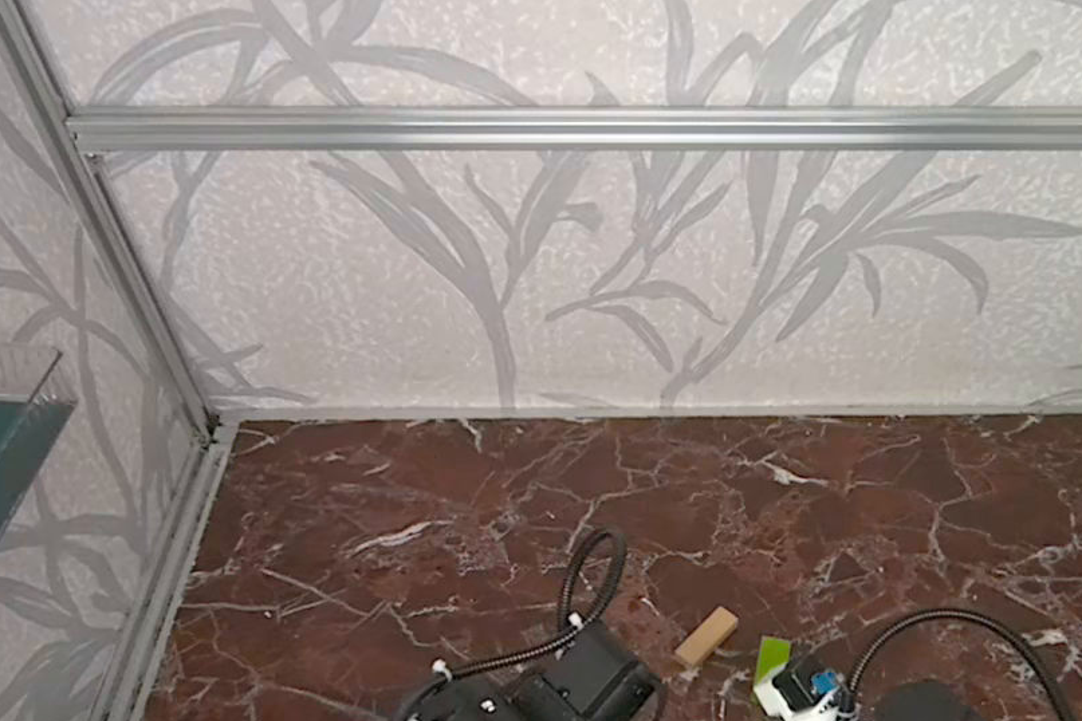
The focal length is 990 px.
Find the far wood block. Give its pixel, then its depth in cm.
(709, 630), 102.8 cm
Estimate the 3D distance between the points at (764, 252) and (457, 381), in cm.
41.4
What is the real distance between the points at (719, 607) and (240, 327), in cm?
65.7
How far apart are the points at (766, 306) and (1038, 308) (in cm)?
32.5
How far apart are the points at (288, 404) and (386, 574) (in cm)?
32.7
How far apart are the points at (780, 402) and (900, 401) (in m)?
0.15
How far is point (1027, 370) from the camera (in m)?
1.24
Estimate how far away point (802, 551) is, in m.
1.11
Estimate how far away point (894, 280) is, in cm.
114.0
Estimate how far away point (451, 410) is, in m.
1.27
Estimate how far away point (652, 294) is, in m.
1.15
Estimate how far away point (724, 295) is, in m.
1.16
